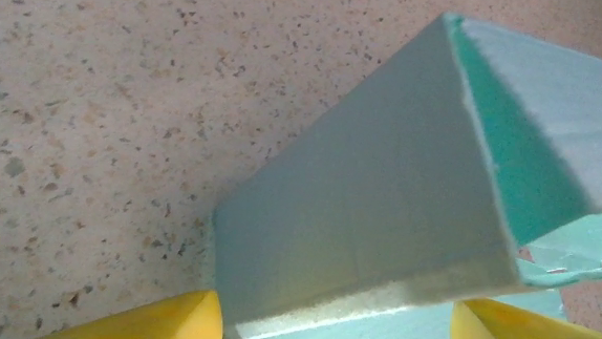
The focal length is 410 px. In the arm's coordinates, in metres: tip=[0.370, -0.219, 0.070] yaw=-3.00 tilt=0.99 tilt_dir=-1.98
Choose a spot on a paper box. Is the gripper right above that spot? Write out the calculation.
Paper box: pixel (351, 199)
Going straight down, the gripper lands at: (333, 316)
Gap right in the picture ≈ -0.009 m, after correcting for the viewing angle (in raw pixels, the point is right of the landing spot)
Gap up in the picture ≈ 0.022 m
Picture right, in the arm's axes = (cos(yaw), sin(yaw)) = (cos(-3.00), sin(-3.00)) = (-0.990, -0.141)
Picture up, in the arm's axes = (-sin(yaw), cos(yaw)) = (0.141, -0.990)
Move = gap right × picture right + gap up × picture up = -0.009 × (-0.990, -0.141) + 0.022 × (0.141, -0.990) = (0.012, -0.021) m
Target = tip + move = (0.370, -0.219) + (0.012, -0.021) = (0.382, -0.240) m
Distance to move = √(0.012² + (-0.021)²) = 0.024 m
Lined up (within 0.02 m)? 0.024 ≥ 0.02, so no
